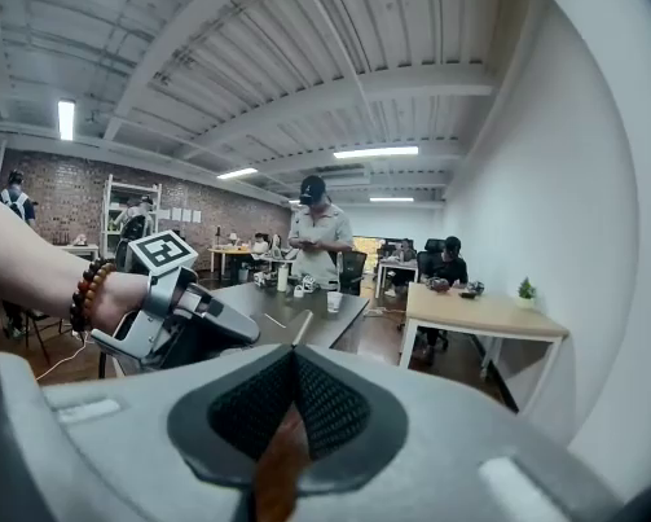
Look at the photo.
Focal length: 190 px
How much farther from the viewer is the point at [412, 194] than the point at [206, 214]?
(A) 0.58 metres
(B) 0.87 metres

(B)

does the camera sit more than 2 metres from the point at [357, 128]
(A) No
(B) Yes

(B)

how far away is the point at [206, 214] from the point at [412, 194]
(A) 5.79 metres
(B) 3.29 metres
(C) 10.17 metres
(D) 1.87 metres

(A)

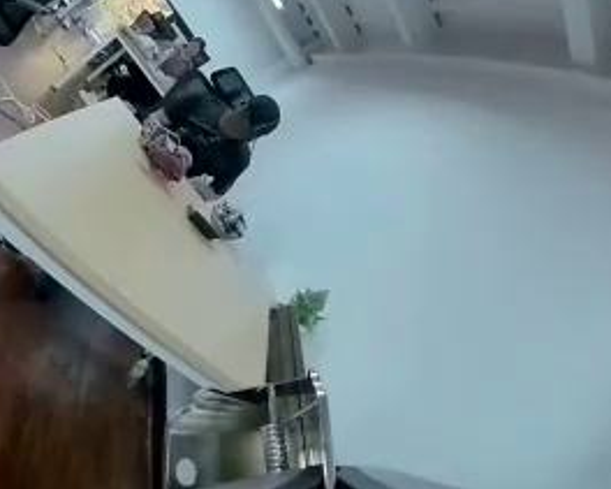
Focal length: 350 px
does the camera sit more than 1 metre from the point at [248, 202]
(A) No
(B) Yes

(B)

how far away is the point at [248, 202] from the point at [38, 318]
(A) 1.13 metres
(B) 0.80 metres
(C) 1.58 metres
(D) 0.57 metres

(C)

